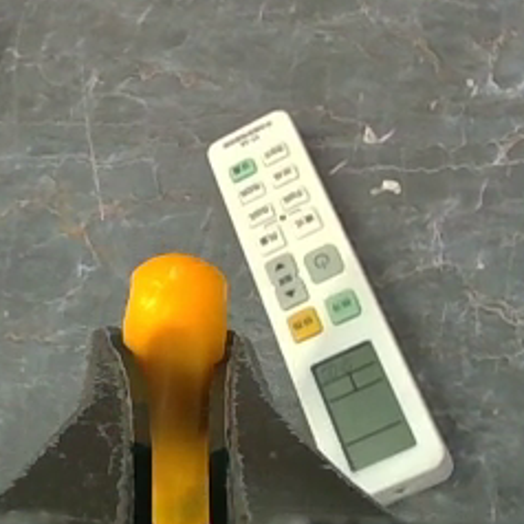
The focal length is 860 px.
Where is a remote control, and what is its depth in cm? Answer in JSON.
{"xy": [364, 408], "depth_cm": 26.7}
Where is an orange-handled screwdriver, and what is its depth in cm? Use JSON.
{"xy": [172, 326], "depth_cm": 12.6}
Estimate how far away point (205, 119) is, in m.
0.370
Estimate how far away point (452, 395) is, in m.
0.276
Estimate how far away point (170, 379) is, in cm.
13.1
